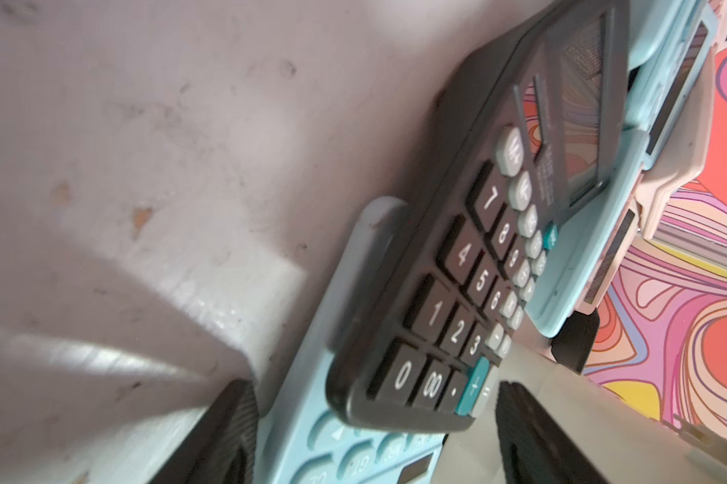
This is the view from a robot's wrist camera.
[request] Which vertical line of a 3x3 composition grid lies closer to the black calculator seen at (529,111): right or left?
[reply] Right
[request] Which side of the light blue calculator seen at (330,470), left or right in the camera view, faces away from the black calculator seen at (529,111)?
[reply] Left
